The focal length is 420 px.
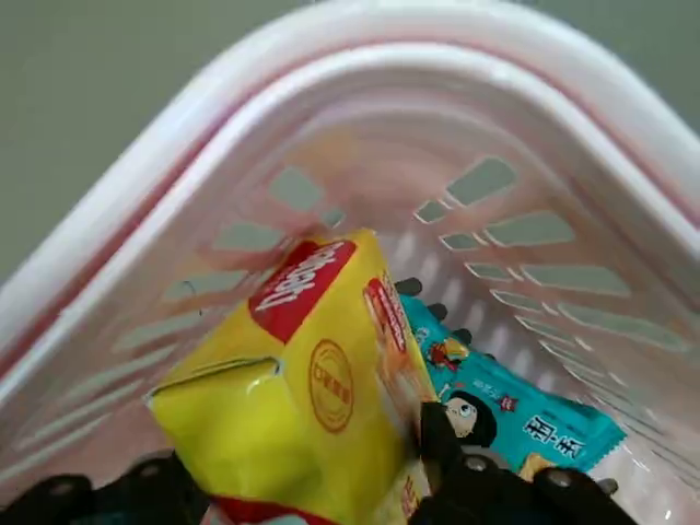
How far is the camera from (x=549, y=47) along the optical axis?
6.1 centimetres

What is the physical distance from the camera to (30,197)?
0.740 feet

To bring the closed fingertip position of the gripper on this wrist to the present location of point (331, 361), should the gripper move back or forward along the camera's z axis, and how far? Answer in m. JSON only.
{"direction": "back", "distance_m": 0.049}

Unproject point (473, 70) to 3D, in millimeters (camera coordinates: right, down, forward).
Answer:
(18, -29, 64)

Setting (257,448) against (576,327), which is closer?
(257,448)

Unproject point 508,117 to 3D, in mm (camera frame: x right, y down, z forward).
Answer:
(26, -25, 70)

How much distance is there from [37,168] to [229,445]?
215mm

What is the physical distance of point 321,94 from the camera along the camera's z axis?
68 mm

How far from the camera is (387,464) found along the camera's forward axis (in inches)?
4.64

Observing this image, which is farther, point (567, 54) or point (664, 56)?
point (664, 56)

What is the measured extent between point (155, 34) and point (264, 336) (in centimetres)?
19.8

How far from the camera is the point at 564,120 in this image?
63 mm

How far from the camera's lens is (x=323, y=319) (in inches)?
4.31

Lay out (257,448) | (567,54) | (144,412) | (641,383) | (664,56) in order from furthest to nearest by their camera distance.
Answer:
(664,56)
(144,412)
(641,383)
(257,448)
(567,54)

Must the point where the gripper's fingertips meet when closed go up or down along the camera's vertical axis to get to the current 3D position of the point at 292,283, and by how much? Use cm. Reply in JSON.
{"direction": "up", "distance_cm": 4.9}

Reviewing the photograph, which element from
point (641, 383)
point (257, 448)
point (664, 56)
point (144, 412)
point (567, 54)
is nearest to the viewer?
point (567, 54)

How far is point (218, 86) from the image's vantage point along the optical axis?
0.063 m

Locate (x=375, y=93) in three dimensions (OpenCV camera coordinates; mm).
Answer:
(4, -29, 72)

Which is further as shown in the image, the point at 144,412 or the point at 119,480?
the point at 144,412

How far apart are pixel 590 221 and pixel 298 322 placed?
0.066m

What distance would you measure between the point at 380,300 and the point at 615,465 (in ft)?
0.569

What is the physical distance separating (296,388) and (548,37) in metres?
0.078

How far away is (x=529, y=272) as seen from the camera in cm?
12.9

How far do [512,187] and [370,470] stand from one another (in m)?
0.078

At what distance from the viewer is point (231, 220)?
87mm

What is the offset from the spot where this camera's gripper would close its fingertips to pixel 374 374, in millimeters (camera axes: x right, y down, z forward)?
(15, -22, -30)

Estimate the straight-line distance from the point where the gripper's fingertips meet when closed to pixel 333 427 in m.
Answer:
0.059
